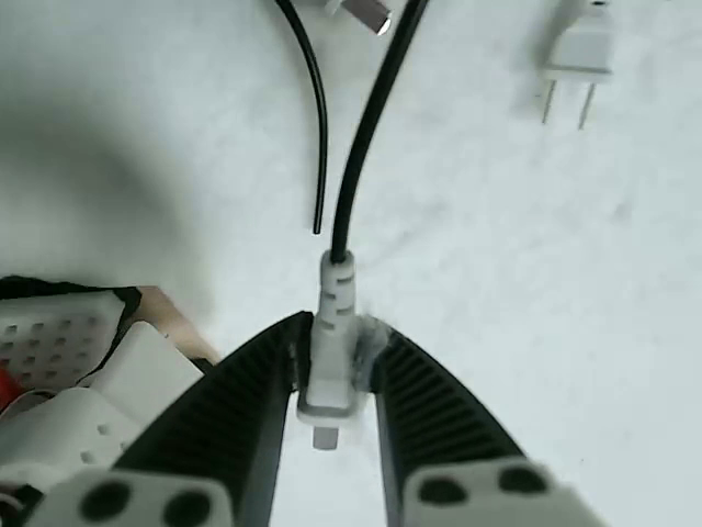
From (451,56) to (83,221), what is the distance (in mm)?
152

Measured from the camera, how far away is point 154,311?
21.2 centimetres

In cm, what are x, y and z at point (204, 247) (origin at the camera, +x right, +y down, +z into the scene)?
(-6.4, -0.7, 20.1)

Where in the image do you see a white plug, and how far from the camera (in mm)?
[326,379], 122 mm

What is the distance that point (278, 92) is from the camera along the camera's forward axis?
178 mm

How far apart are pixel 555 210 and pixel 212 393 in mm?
157

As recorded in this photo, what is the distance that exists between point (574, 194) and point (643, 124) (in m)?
0.04

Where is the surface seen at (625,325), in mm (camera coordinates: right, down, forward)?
(122, 28, 229)

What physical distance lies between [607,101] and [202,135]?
15.0 cm

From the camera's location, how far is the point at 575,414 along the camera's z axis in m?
0.25

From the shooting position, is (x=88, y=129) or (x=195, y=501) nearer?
(x=195, y=501)

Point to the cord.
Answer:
(368, 144)

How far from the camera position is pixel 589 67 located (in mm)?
169

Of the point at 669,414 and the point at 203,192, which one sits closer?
the point at 203,192

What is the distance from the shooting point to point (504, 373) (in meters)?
0.24

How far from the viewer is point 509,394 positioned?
0.24 m

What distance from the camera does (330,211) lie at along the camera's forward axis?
19.7 centimetres

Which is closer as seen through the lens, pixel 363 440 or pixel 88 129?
pixel 88 129

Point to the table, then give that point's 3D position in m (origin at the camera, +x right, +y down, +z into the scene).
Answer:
(527, 276), at (0.072, 0.005, 0.215)

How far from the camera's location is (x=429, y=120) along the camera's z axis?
18.4cm
